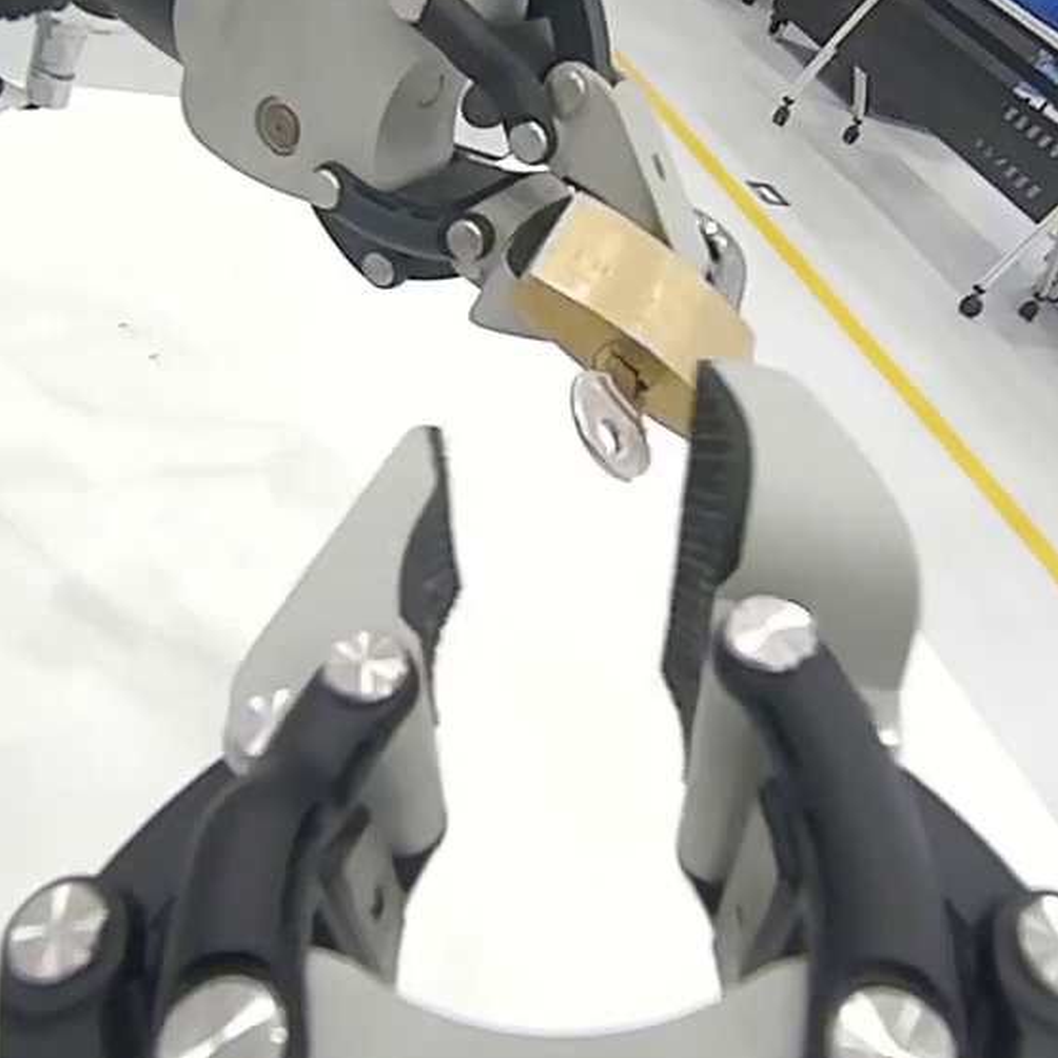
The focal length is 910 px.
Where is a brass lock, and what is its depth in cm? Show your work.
Location: (628, 293)
Endpoints: (584, 369), (675, 255)
Span in the image = √((675 - 584)² + (369 - 255)²) = 146 px
Real span ≈ 2.7 cm
Depth = focal length · real span / span in the image = 910 · 2.7 / 146 = 16.8 cm
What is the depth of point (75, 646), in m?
0.307
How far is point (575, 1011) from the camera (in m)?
0.284
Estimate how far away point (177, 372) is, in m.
0.409
